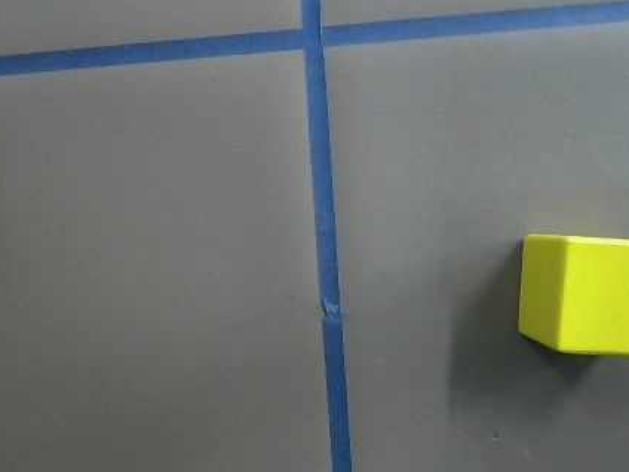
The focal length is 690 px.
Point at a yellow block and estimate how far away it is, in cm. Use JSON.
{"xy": [597, 296], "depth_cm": 28.9}
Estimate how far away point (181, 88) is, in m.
0.342
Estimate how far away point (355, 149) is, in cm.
34.0
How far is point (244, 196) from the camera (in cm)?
34.3
